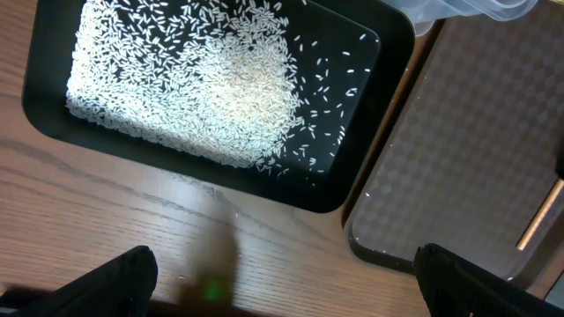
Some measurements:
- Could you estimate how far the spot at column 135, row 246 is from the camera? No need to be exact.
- 29 cm or so.
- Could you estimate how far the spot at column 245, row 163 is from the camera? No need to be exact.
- 28 cm or so.
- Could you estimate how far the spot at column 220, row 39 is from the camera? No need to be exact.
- 25 cm or so.
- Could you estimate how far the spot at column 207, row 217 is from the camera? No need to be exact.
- 30 cm or so.
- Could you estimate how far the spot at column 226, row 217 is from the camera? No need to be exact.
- 30 cm or so.
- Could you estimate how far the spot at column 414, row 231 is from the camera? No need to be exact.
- 34 cm or so.
